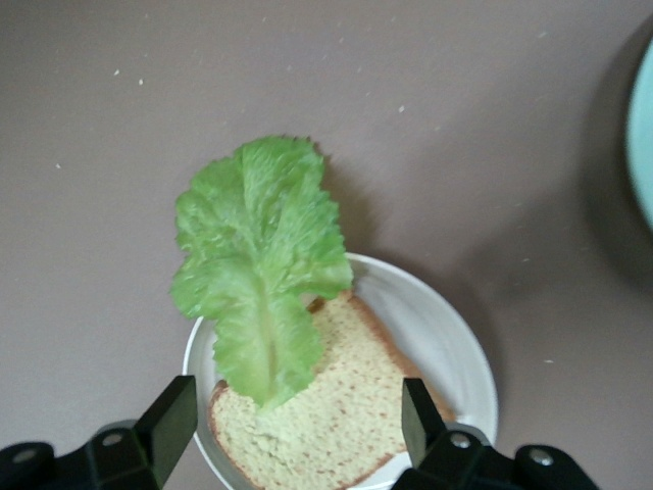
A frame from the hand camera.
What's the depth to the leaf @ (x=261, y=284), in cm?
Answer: About 21 centimeters
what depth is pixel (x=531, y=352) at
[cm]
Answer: About 24 centimeters
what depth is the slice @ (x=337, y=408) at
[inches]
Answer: About 10 inches
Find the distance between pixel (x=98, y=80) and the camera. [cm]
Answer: About 27 centimeters
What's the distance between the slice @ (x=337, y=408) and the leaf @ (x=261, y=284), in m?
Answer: About 0.10 meters
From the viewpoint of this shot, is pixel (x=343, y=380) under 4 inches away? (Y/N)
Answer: N
